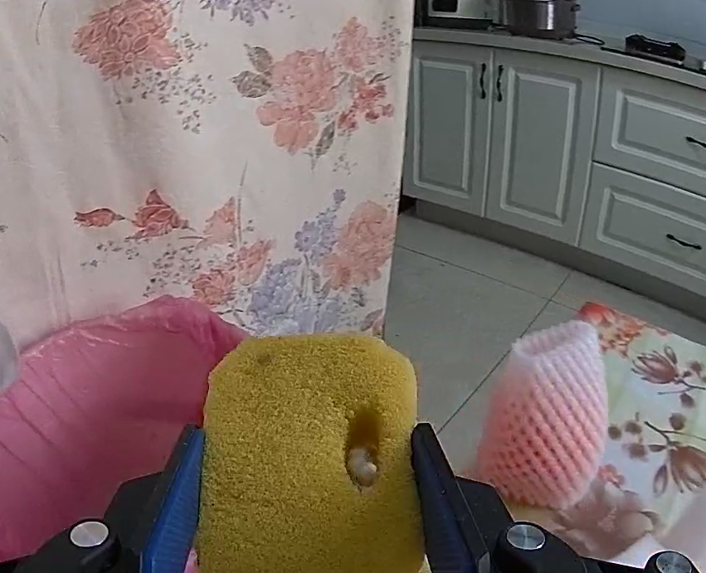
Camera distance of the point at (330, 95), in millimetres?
533
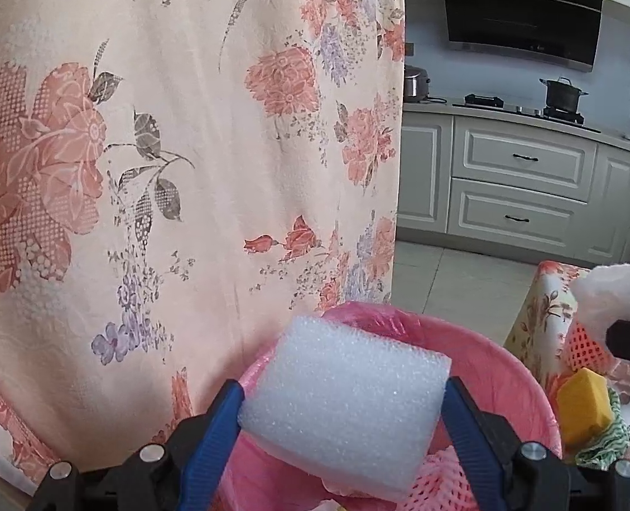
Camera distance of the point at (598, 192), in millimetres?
1250
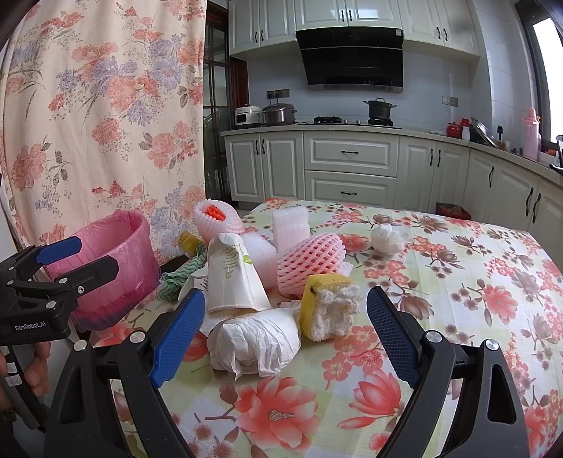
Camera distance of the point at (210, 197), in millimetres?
2241
